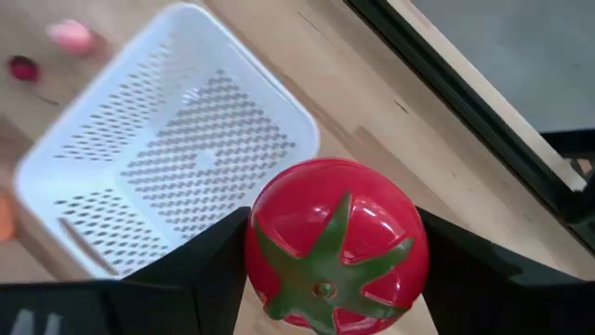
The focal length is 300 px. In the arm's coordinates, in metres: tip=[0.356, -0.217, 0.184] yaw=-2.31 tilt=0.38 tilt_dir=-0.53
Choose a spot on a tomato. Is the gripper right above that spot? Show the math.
Tomato: at (336, 255)
Where the gripper would land: (332, 219)
Gap right in the picture ≈ 0.001 m
Gap up in the picture ≈ -0.004 m
Picture right, in the arm's axes = (cos(yaw), sin(yaw)) = (cos(-2.31), sin(-2.31)) = (-0.674, -0.739)
Picture up, in the arm's axes = (-sin(yaw), cos(yaw)) = (0.739, -0.674)
Move = gap right * picture right + gap up * picture up = 0.001 * (-0.674, -0.739) + (-0.004) * (0.739, -0.674) = (-0.004, 0.002) m
Target = tip + move = (0.356, -0.217) + (-0.004, 0.002) = (0.352, -0.215) m
Length of the move = sqrt((-0.004)^2 + 0.002^2) = 0.004 m
Lined up (within 0.02 m)? 0.004 < 0.02, so yes
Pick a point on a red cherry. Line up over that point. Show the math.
Red cherry: at (23, 68)
Where the gripper would land: (332, 219)
Gap right in the picture ≈ -0.296 m
Gap up in the picture ≈ 0.117 m
Picture right, in the arm's axes = (cos(yaw), sin(yaw)) = (cos(-2.31), sin(-2.31)) = (-0.674, -0.739)
Picture up, in the arm's axes = (-sin(yaw), cos(yaw)) = (0.739, -0.674)
Move = gap right * picture right + gap up * picture up = -0.296 * (-0.674, -0.739) + 0.117 * (0.739, -0.674) = (0.286, 0.140) m
Target = tip + move = (0.356, -0.217) + (0.286, 0.140) = (0.642, -0.077) m
Length of the move = sqrt(0.286^2 + 0.140^2) = 0.318 m
Lined up already (within 0.02 m)? 0.318 >= 0.02, so no
